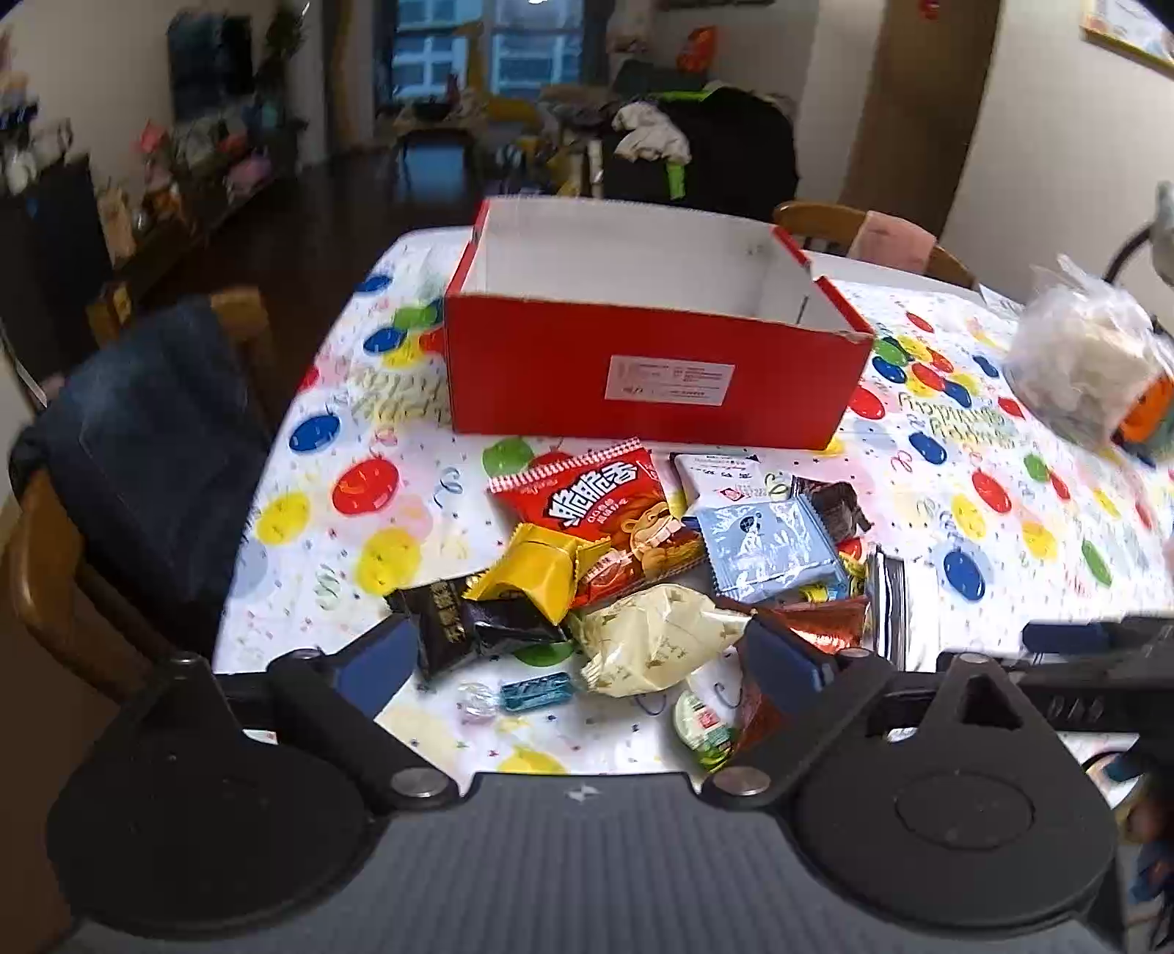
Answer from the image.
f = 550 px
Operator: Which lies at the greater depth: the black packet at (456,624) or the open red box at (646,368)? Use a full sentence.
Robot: Comparing the open red box at (646,368) and the black packet at (456,624), the more distant object is the open red box.
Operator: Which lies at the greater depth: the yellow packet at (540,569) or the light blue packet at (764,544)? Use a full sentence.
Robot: Comparing the light blue packet at (764,544) and the yellow packet at (540,569), the more distant object is the light blue packet.
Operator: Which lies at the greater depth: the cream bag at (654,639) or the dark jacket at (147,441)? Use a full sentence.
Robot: Comparing the dark jacket at (147,441) and the cream bag at (654,639), the more distant object is the dark jacket.
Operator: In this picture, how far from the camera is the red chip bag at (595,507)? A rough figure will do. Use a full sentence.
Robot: The camera sees the red chip bag at (595,507) at a depth of 31 centimetres.
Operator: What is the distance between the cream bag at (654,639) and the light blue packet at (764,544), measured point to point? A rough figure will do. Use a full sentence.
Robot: The Euclidean distance from the cream bag at (654,639) to the light blue packet at (764,544) measures 10 centimetres.
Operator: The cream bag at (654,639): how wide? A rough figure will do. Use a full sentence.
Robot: A gripper closing on the cream bag at (654,639) needs an opening of about 4 centimetres.
